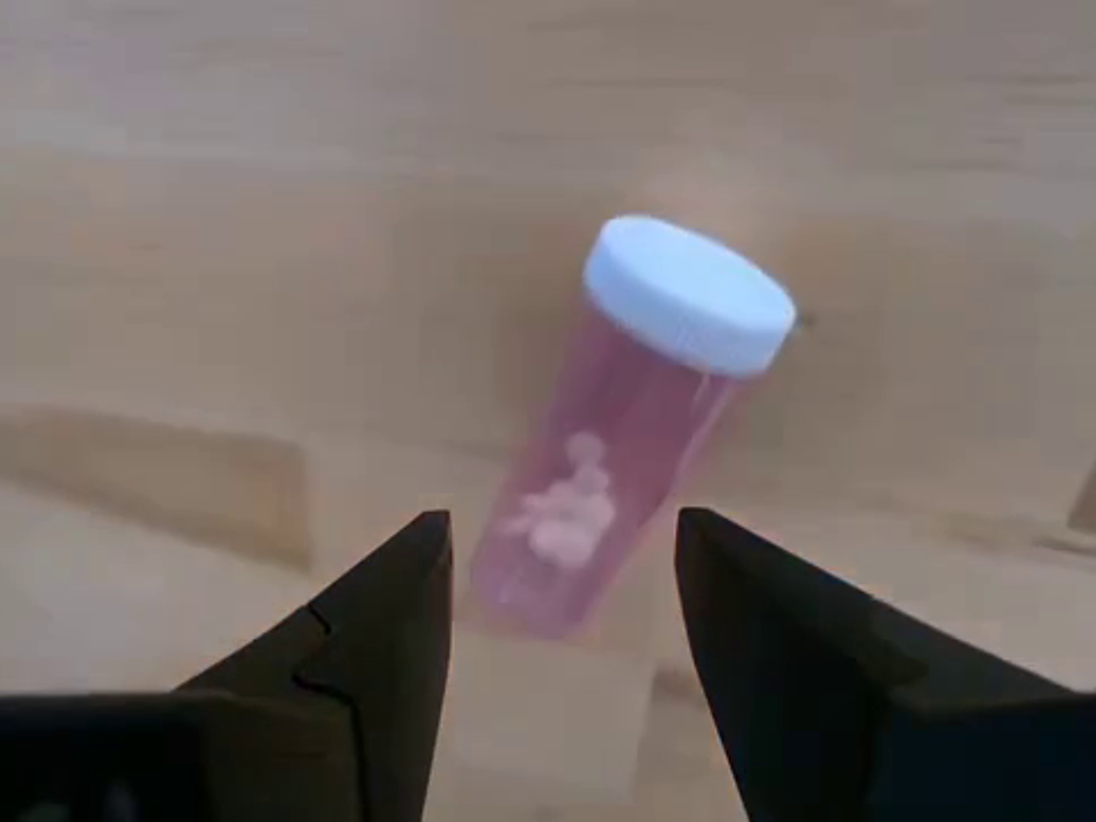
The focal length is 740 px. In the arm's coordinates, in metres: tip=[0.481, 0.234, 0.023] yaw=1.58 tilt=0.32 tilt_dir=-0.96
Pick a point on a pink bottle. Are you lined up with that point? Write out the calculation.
Pink bottle: at (617, 434)
Spot straight below the gripper: (594, 481)
Gap right in the picture ≈ 0.003 m
Gap up in the picture ≈ 0.010 m
Picture right, in the arm's axes = (cos(yaw), sin(yaw)) = (cos(1.58), sin(1.58)) = (-0.009, 1.000)
Picture up, in the arm's axes = (-sin(yaw), cos(yaw)) = (-1.000, -0.009)
Move = gap right · picture right + gap up · picture up = 0.003 · (-0.009, 1.000) + 0.010 · (-1.000, -0.009) = (-0.010, 0.003) m
Target = tip + move = (0.481, 0.234) + (-0.010, 0.003) = (0.471, 0.237) m
Length of the move = √((-0.010)² + 0.003²) = 0.010 m
Lined up (within 0.02 m)? 0.010 < 0.02, so yes
